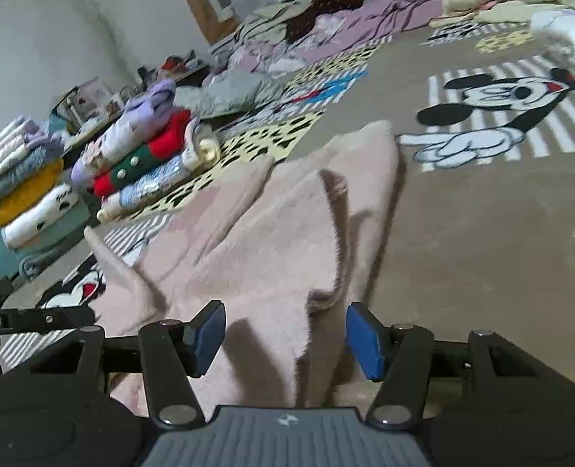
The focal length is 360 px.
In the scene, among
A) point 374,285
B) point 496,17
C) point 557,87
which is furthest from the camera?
point 496,17

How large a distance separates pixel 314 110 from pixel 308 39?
81.3 cm

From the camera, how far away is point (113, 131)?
0.540m

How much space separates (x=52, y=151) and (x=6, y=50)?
5.523ft

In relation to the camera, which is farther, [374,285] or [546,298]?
[374,285]

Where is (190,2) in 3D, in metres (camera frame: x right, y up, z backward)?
(-0.542, 1.290, -1.691)

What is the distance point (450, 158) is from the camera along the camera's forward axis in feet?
0.890

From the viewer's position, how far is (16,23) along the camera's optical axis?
144.3cm

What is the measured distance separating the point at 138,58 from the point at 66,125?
0.765 metres

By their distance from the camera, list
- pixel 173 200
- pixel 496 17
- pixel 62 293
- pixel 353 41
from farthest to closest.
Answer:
1. pixel 353 41
2. pixel 496 17
3. pixel 173 200
4. pixel 62 293

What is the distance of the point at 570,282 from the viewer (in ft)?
0.430

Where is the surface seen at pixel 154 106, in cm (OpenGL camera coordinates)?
(-21.3, 20.3, -53.3)

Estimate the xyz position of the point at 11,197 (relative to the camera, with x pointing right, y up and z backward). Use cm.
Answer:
(-52.0, 6.3, -54.0)

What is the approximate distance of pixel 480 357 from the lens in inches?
2.87

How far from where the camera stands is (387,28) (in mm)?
1038

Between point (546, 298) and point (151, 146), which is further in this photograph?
point (151, 146)

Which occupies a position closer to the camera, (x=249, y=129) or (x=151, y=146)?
(x=151, y=146)

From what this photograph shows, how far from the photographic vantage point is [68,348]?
0.248ft

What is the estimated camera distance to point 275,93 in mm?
908

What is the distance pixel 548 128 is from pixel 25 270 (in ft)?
2.671

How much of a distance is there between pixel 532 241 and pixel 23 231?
2.437 feet

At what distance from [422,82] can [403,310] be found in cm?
40.6

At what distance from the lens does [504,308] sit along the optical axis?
0.143 metres
